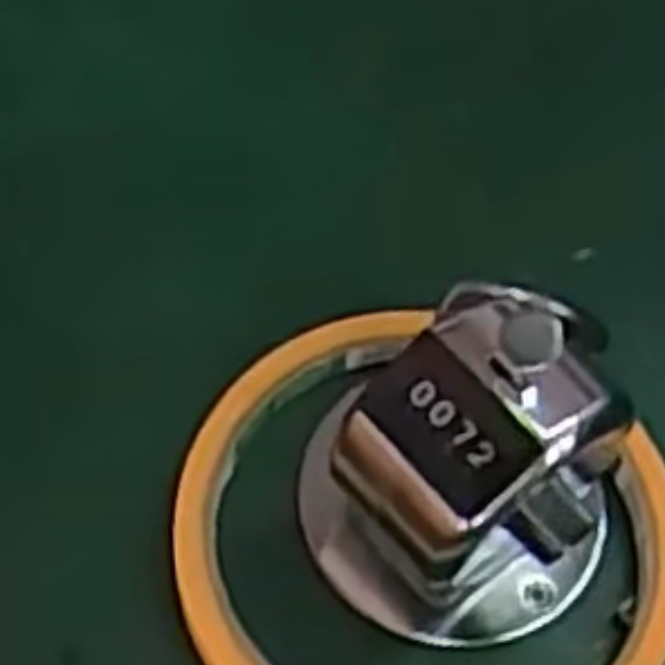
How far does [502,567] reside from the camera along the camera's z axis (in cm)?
28.3

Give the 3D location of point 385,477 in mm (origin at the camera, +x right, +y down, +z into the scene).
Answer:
(8, 23, 246)

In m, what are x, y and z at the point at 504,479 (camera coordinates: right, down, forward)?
(0.026, 0.023, 0.238)

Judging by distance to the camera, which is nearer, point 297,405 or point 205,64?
point 297,405

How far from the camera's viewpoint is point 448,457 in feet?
0.789

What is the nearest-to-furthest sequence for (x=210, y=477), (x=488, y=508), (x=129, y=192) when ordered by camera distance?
(x=488, y=508)
(x=210, y=477)
(x=129, y=192)

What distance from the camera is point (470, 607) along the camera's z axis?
11.12 inches

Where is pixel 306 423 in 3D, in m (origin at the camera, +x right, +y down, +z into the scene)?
(-0.005, 0.017, 0.289)

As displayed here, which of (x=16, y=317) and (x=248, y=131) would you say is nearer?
(x=16, y=317)

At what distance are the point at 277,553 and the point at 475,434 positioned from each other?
0.192 ft

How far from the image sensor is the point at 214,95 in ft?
1.088

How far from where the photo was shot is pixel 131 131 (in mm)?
319

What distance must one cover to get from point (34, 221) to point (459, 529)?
11.6 centimetres

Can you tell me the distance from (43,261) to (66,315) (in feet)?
0.042

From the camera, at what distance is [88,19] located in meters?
0.330

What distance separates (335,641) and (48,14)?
0.148 metres

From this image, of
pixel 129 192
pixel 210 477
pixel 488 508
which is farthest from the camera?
pixel 129 192

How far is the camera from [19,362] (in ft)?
0.957

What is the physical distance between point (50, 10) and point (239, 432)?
109 mm

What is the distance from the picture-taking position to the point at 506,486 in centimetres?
23.8

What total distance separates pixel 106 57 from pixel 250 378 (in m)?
0.086

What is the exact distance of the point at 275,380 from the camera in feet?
0.936
